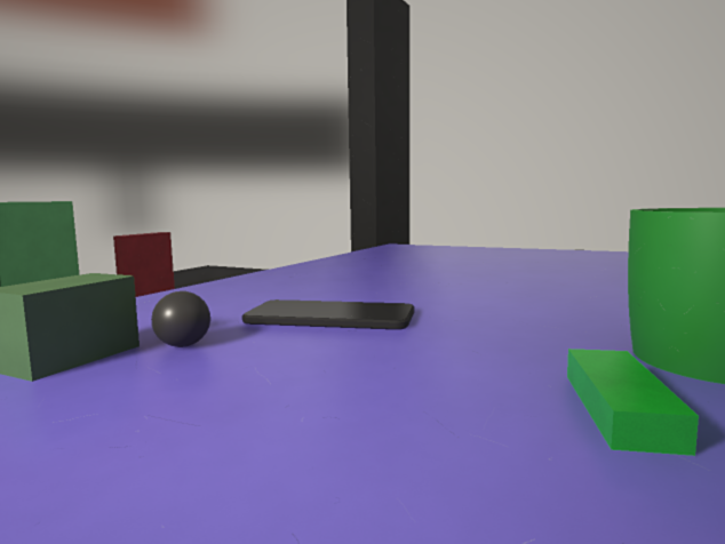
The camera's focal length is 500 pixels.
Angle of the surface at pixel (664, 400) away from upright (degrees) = 90
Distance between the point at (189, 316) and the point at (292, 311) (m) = 0.114
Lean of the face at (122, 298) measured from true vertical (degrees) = 0
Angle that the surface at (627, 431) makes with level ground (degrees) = 90
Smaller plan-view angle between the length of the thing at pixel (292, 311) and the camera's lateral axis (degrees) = 12
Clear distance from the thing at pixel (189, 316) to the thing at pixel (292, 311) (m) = 0.053
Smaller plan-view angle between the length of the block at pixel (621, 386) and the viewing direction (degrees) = 11
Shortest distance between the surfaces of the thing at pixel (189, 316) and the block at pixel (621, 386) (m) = 0.255
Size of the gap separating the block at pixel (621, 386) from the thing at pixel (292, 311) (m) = 0.149
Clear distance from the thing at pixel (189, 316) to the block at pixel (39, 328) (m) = 0.013
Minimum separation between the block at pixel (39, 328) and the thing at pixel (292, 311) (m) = 0.092
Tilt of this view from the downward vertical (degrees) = 82
